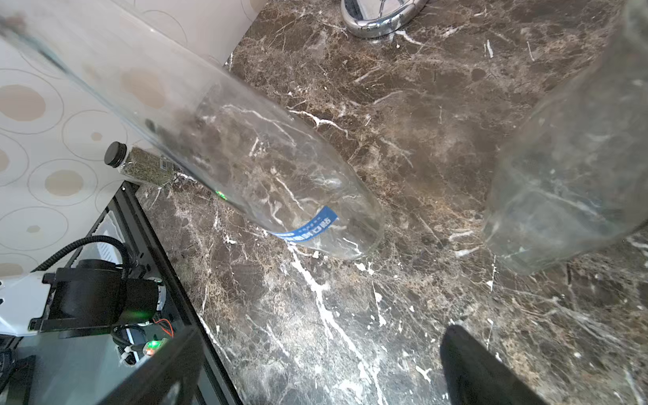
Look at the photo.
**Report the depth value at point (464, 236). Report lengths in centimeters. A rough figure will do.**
28 centimeters.

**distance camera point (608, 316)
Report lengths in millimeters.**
222 millimeters.

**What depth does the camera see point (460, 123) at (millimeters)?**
313 millimeters.

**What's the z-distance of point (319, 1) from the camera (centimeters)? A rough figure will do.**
49 centimeters.

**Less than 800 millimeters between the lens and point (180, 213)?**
Yes.

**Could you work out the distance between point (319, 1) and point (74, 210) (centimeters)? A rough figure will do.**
66 centimeters.

